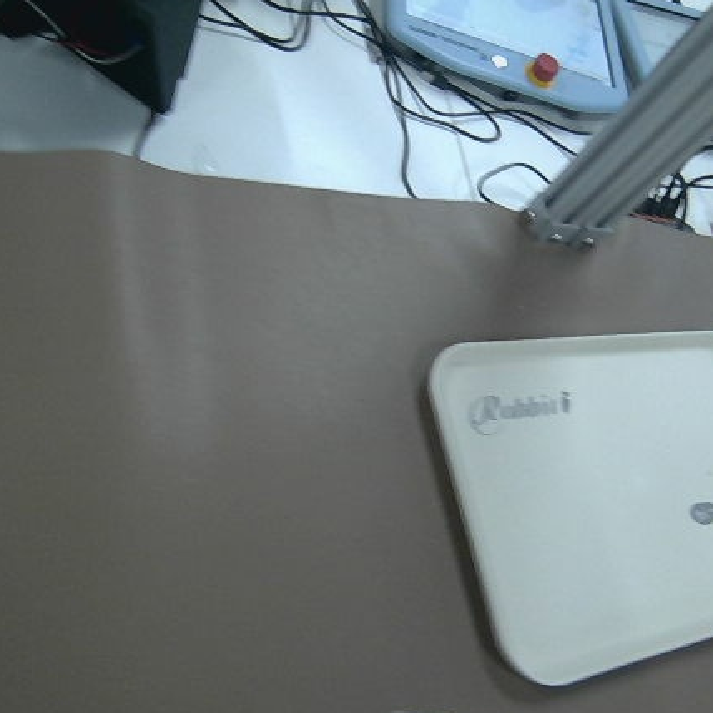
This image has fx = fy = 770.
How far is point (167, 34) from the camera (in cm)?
55.1
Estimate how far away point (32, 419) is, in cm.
39.2
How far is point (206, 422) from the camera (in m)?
0.430
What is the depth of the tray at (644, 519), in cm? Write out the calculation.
Physical size ~ 22.0 cm
Edges: (581, 337), (682, 645)
Size in the image = sqrt((682 - 581)**2 + (645 - 337)**2) = 324 px
Depth = focal length * physical size / size in the image = 770 * 22.0 / 324 = 52.3 cm
